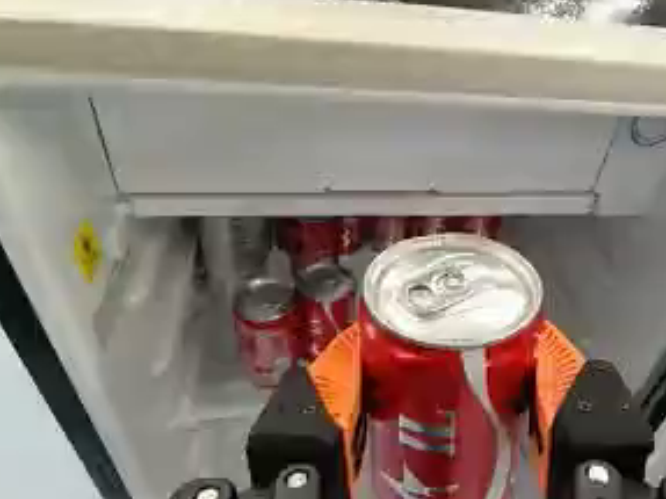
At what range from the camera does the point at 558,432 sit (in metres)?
0.129

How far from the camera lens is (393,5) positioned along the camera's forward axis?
25.7 cm

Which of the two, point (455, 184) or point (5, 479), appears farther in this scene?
point (5, 479)

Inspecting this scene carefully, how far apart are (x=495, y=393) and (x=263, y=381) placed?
39.2 centimetres

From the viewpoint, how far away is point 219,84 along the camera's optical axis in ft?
0.786

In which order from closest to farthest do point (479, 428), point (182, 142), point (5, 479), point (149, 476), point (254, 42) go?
point (479, 428)
point (254, 42)
point (182, 142)
point (149, 476)
point (5, 479)

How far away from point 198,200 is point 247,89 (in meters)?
0.087

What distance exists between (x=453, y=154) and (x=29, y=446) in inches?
36.61

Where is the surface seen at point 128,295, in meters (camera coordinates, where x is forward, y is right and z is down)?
(0.404, -0.131, 0.031)

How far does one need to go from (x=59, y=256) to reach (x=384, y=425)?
211 millimetres

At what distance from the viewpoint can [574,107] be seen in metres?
0.247

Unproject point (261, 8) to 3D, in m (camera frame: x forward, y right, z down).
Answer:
(0.243, -0.028, -0.101)

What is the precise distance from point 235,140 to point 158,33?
2.50 inches

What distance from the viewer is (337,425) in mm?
143

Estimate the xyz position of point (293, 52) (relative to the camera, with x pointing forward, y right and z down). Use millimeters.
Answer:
(229, -14, -79)

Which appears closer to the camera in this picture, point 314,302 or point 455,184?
point 455,184

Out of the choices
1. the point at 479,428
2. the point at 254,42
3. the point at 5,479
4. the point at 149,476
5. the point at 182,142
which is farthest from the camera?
the point at 5,479

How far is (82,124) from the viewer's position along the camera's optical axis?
0.295m

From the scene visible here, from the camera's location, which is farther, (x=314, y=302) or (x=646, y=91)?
(x=314, y=302)

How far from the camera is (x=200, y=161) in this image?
0.942 feet

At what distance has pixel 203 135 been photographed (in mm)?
274

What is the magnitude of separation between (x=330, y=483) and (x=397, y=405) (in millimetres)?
42

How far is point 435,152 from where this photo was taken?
11.39 inches
